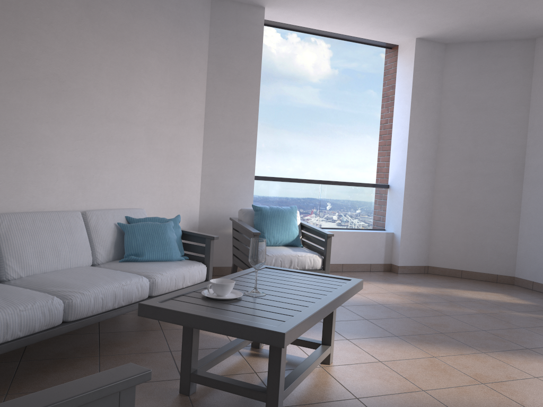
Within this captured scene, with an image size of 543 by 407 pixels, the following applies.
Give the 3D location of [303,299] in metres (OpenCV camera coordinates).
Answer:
(0.16, 0.48, 2.35)

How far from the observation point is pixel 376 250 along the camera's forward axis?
5.90 m

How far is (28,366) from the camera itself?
2466 mm

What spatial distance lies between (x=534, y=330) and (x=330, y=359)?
2009 mm

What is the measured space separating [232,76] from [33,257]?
2.91 meters

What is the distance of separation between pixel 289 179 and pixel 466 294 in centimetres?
231

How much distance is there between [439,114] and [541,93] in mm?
1118

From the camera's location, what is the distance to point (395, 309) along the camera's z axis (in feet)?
13.5

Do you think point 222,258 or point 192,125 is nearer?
point 192,125

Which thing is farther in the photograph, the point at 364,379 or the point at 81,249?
the point at 81,249

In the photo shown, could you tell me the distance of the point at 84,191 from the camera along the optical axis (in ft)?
11.5

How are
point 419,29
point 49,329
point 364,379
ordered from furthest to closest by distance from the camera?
point 419,29 → point 364,379 → point 49,329

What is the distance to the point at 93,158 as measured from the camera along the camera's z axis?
3562 mm

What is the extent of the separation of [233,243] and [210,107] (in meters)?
1.44

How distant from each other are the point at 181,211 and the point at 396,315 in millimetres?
2231

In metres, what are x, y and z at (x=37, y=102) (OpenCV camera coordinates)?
(-1.53, -0.67, 3.09)

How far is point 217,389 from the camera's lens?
2.33 metres

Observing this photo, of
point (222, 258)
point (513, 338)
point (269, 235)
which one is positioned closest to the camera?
point (513, 338)

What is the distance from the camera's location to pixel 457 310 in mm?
4204

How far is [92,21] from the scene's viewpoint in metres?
3.45

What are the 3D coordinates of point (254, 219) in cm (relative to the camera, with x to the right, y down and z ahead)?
(-17, 15, 466)

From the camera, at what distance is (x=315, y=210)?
19.0 feet

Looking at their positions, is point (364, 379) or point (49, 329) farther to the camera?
point (364, 379)
